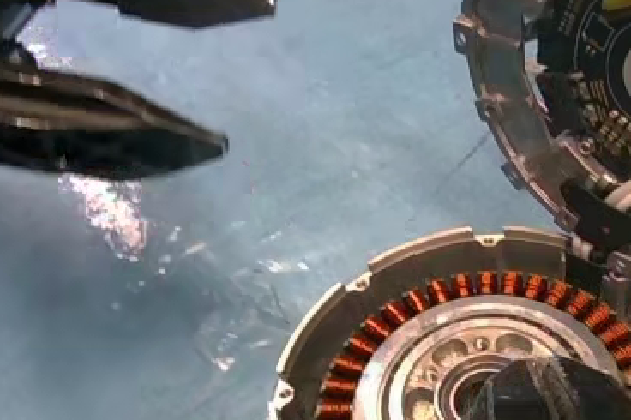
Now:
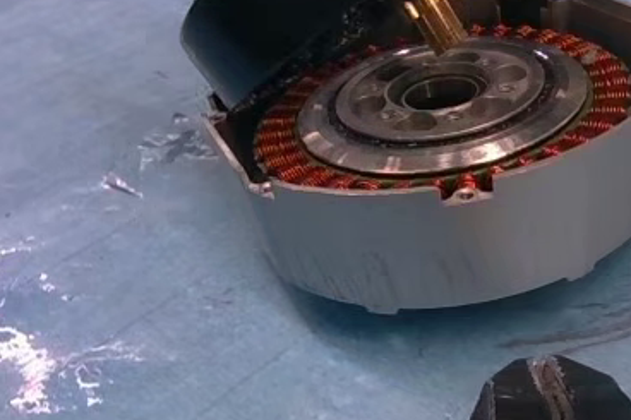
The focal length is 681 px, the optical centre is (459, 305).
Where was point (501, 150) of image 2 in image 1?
out of view
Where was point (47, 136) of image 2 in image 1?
[138, 257]
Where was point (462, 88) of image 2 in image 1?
hidden
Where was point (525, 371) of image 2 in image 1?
on the gripper
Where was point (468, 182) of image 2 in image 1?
out of view
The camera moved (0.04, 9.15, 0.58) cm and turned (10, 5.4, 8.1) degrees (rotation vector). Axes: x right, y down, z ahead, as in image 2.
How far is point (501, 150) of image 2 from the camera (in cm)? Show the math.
In image 1: out of view, so can't triangulate
Depth ≈ 12.2 cm
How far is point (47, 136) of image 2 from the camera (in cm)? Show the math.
In image 1: (138, 257)
Lens distortion: small
Without the rotation = (138, 257) rotated by (-10, -5.4, -8.1) degrees = (57, 430)
Disparity in y = 430 - 136 = 294 px
Pixels from centre = 430 - 305 = 125 px
Depth = (focal length * move down - pixels from centre * move ahead) / disparity = (681 * 9.15 - 125 * 0.58) / 294 = (6231.15 - 72.5) / 294 = 6158.65 / 294 = 20.9 cm
